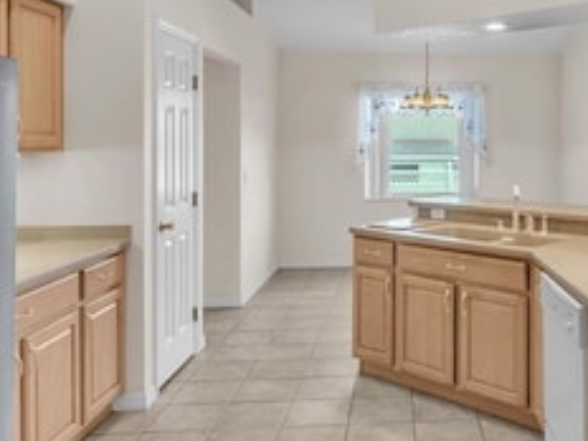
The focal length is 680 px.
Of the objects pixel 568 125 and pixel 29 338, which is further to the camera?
pixel 568 125

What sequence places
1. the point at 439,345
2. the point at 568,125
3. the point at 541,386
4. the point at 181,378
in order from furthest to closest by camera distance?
the point at 568,125 → the point at 181,378 → the point at 439,345 → the point at 541,386

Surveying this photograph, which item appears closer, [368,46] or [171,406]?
[171,406]

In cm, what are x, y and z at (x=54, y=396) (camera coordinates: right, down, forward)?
(-95, 72, 334)

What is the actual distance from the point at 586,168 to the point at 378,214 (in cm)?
243

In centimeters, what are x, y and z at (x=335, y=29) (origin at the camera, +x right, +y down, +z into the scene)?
(45, -195, 692)

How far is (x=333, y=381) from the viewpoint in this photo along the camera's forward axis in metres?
4.26

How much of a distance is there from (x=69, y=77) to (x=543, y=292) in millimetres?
2717

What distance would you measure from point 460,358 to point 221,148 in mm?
3246

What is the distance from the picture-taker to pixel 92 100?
3953 mm

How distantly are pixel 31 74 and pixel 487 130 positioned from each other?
16.6 feet

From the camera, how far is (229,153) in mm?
6095

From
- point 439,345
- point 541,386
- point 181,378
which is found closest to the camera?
point 541,386

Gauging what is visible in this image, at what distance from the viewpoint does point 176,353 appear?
4.58 meters

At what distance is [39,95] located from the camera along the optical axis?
12.4ft

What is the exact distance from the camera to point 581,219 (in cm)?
341

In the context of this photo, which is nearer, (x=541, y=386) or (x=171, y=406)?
(x=541, y=386)

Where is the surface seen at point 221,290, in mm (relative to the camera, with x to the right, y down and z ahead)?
(-542, 572, 6293)

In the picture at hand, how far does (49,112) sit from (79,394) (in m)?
1.39

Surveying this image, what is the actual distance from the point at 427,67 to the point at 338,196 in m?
1.76

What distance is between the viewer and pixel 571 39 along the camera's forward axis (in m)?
6.54

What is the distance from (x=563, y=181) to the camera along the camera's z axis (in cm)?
707

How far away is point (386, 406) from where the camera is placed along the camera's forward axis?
3795mm
